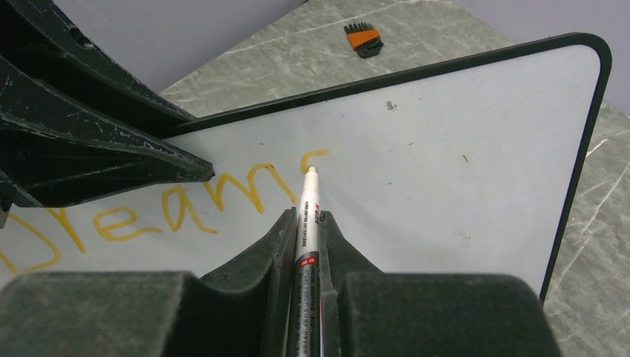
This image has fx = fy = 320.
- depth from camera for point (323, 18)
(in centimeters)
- 57.6 centimeters
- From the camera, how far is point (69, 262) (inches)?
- 8.1 inches
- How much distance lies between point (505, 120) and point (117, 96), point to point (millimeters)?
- 203 millimeters
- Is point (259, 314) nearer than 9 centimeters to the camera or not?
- Yes
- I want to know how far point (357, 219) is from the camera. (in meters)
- 0.211 meters
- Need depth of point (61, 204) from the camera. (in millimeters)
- 157 millimeters
